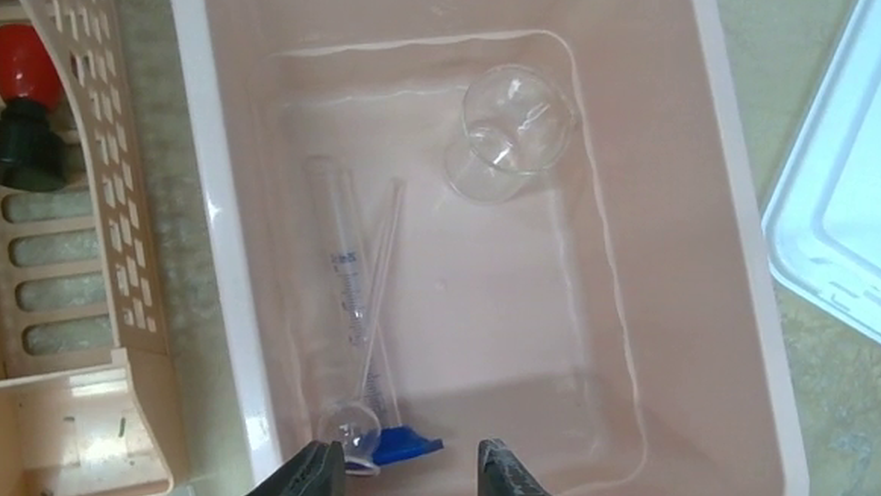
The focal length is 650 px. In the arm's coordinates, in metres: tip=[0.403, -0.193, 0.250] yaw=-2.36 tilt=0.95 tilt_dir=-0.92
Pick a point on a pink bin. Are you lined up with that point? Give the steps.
Pink bin: pixel (761, 430)
Going straight down, the gripper lands at: (354, 432)
Offset right in the image ≈ 0.160 m
Offset up in the image ≈ 0.003 m
Image right, in the arm's axes = (cos(yaw), sin(yaw)) = (cos(-2.36), sin(-2.36)) = (-0.710, -0.704)
Image up, in the arm's axes = (-sin(yaw), cos(yaw)) = (0.704, -0.710)
Move = offset right × image right + offset up × image up = 0.160 × (-0.710, -0.704) + 0.003 × (0.704, -0.710) = (-0.111, -0.115) m
New position = tip + move = (0.403, -0.193) + (-0.111, -0.115) = (0.292, -0.308) m
Length of the move = √((-0.111)² + (-0.115)²) = 0.160 m
Lined up (within 0.02 m)? 0.160 ≥ 0.02, so no
